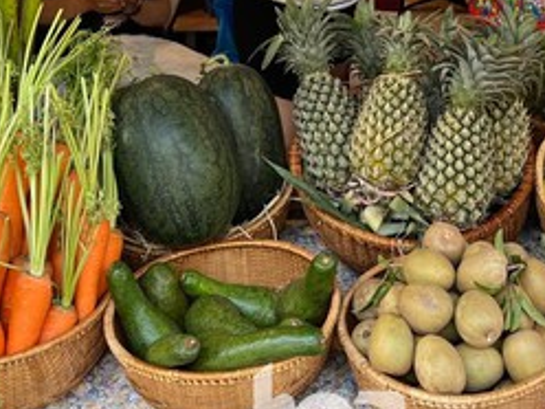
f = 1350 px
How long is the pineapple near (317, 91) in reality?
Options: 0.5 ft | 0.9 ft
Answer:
0.9 ft
